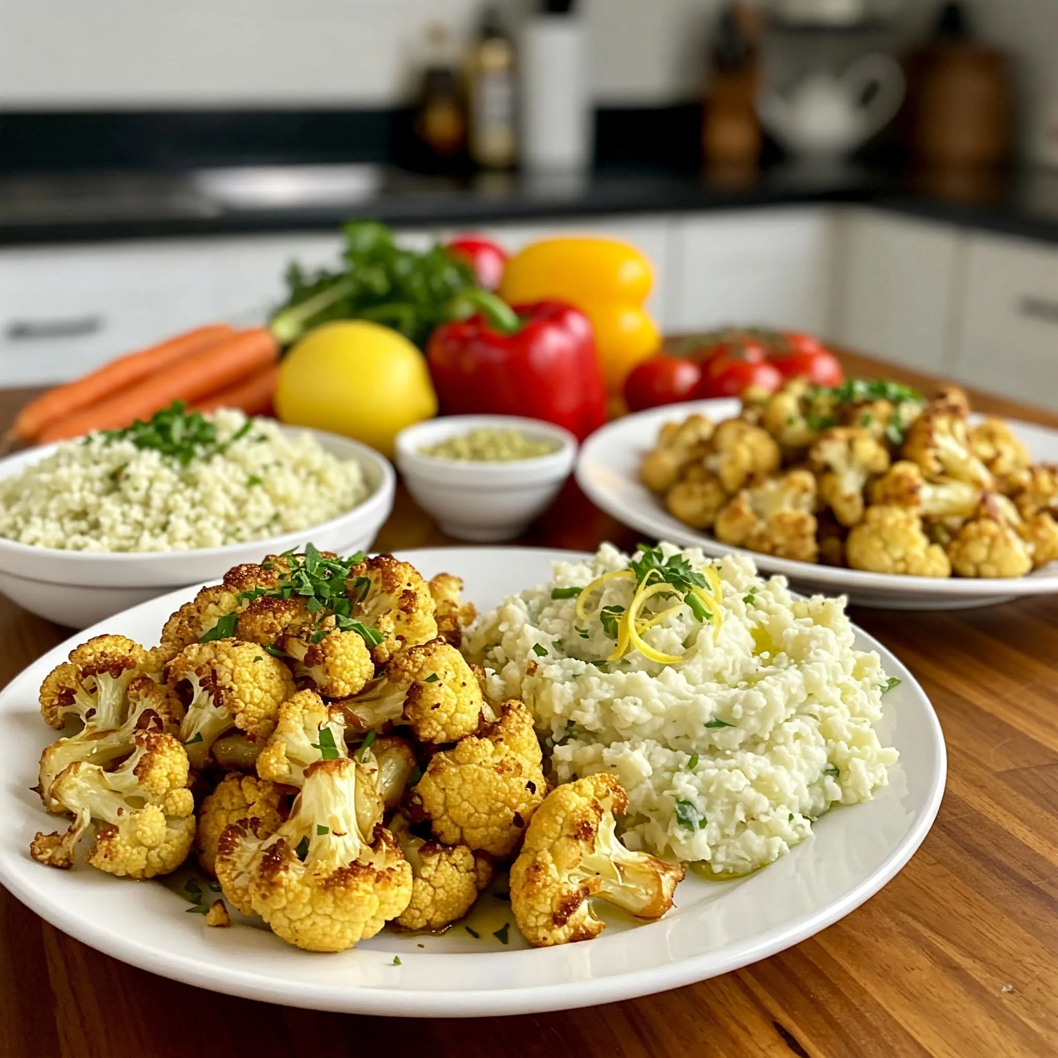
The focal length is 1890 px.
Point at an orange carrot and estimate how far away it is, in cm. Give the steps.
Position in the image: (172, 384)
Edge pixels: (39, 441), (276, 342)
Apparent size = √((276 - 39)² + (441 - 342)²) = 257 px
Physical size ≈ 12.4 cm
Distance = focal length · physical size / apparent size = 1890 · 12.4 / 257 = 91.2 cm
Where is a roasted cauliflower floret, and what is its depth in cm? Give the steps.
Position in the image: (317, 868)
Edge pixels: (218, 853), (410, 878)
Apparent size = √((410 - 218)² + (878 - 853)²) = 194 px
Physical size ≈ 5.6 cm
Distance = focal length · physical size / apparent size = 1890 · 5.6 / 194 = 54.6 cm
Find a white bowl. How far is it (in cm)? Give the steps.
Position in the image: (483, 482)
Edge pixels: (401, 472), (568, 476)
Apparent size = √((568 - 401)² + (476 - 472)²) = 167 px
Physical size ≈ 7.0 cm
Distance = focal length · physical size / apparent size = 1890 · 7.0 / 167 = 79.2 cm
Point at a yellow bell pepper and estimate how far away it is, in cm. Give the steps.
Position in the image: (592, 293)
Edge pixels: (531, 245), (658, 348)
Apparent size = √((658 - 531)² + (348 - 245)²) = 164 px
Physical size ≈ 8.9 cm
Distance = focal length · physical size / apparent size = 1890 · 8.9 / 164 = 102.6 cm
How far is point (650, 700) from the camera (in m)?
0.590
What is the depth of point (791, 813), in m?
0.580
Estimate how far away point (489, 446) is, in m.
0.816
